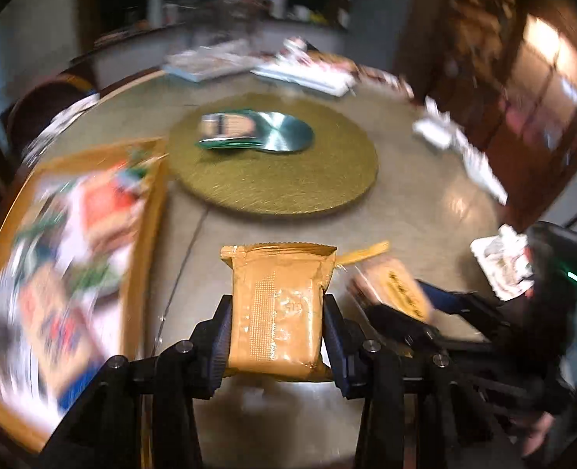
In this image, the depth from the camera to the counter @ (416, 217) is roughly 12.5 inches.
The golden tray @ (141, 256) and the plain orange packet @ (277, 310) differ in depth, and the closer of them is the plain orange packet.
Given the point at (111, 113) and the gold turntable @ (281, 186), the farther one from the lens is the point at (111, 113).
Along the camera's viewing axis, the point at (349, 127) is 15.8 inches out.
